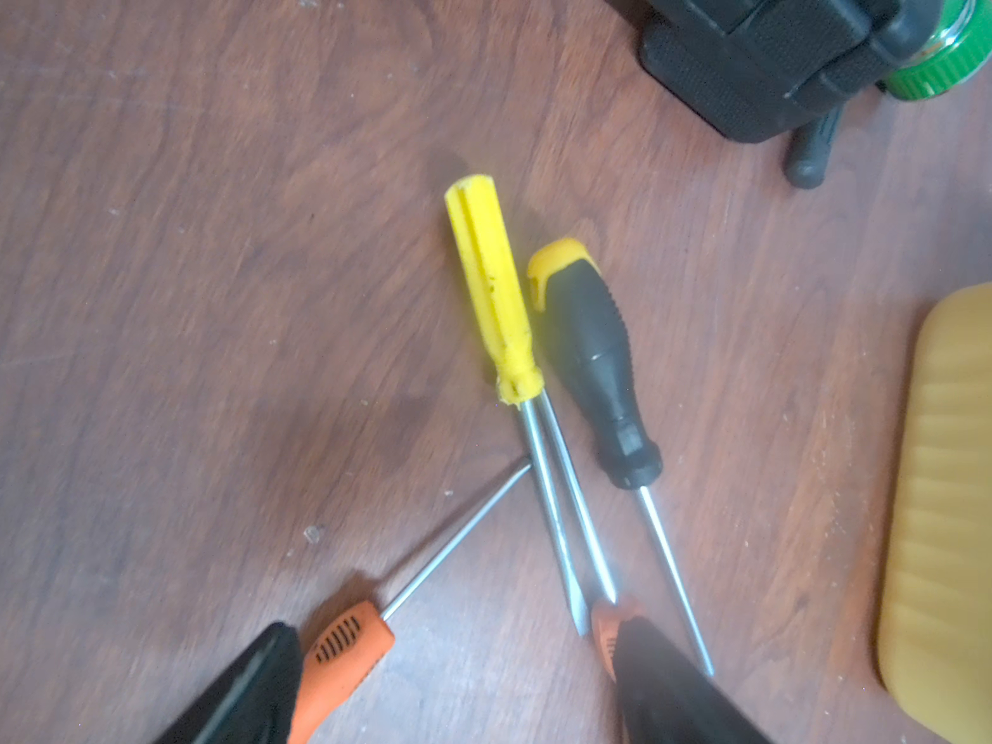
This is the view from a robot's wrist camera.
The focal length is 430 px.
Q1. When the orange-handled screwdriver at column 354, row 642 and the black-handled screwdriver at column 582, row 331 are slid together sideways, which edge of the orange-handled screwdriver at column 354, row 642 makes contact, left or right?
A1. right

Q2. With a gradient filter shading the upper part of the frame, which of the orange-handled screwdriver at column 354, row 642 or the black-handled screwdriver at column 582, row 331 receives heavier shading?
A2. the black-handled screwdriver

Q3. Cutting away the image from the top down, is the orange-handled screwdriver at column 354, row 642 gone before the black-handled screwdriver at column 582, row 331?
A3. no

Q4. To swap the places of the black-handled screwdriver at column 582, row 331 and the orange-handled screwdriver at column 354, row 642, which way in the image must the black-handled screwdriver at column 582, row 331 move, left or right?
A4. left

